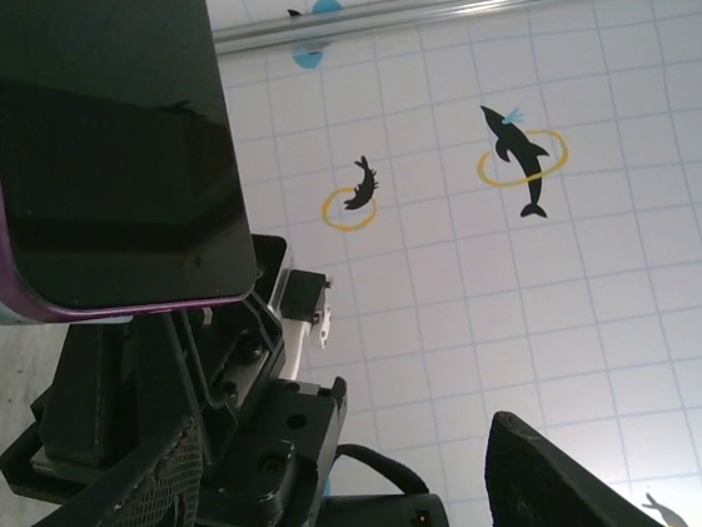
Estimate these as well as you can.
does the surface at x=402, y=413 sit further than 100cm away from the lens
a. No
b. Yes
-> a. No
Distance of the surface at x=590, y=86 from the lens?
a. 155.6cm
b. 75.1cm
-> b. 75.1cm
What depth would a depth sensor at the camera report for the surface at x=529, y=29?
a. 76.6cm
b. 44.5cm
-> a. 76.6cm
